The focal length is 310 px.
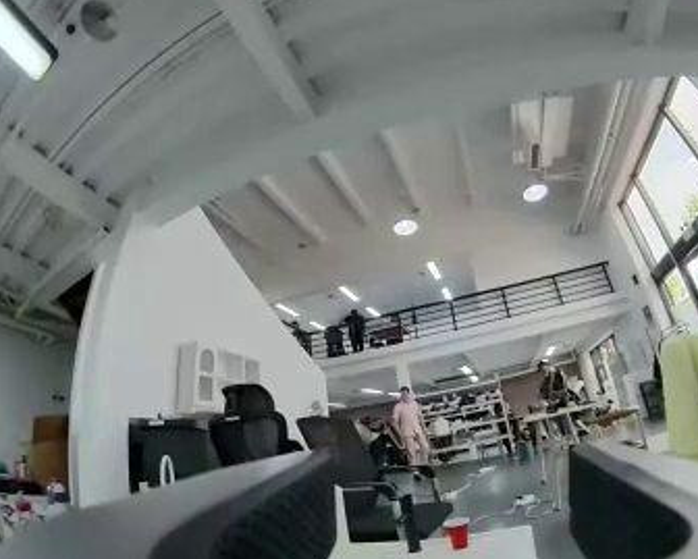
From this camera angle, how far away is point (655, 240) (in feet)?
12.343

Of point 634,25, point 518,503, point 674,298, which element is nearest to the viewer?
point 634,25

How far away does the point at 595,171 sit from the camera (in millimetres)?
4411

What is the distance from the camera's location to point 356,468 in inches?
58.97

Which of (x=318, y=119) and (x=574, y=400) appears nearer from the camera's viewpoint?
(x=318, y=119)

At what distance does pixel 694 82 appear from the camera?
71.73 inches

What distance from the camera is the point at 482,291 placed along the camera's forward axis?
6170 mm

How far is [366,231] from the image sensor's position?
7452 millimetres

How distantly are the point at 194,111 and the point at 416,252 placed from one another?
5674mm

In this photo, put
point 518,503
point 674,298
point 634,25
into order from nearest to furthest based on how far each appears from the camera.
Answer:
point 634,25 < point 518,503 < point 674,298

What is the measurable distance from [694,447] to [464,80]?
166.6 cm

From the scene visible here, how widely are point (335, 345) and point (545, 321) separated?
4.622 metres

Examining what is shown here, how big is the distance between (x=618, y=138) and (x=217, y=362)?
21.699ft

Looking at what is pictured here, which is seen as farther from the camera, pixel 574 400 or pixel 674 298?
pixel 674 298

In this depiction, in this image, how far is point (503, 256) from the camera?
6219 millimetres

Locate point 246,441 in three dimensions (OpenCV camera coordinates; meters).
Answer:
(-0.536, 0.770, 1.486)

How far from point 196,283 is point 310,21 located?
2.768 metres

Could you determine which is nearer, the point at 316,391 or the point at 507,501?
the point at 507,501

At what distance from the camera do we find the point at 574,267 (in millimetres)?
5499

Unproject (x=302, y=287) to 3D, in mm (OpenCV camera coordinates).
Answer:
(-1095, 191, 7655)

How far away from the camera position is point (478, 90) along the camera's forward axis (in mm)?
1353

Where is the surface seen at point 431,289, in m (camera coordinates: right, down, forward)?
(1.773, 0.221, 6.759)

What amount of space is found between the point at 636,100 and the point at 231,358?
6474 mm
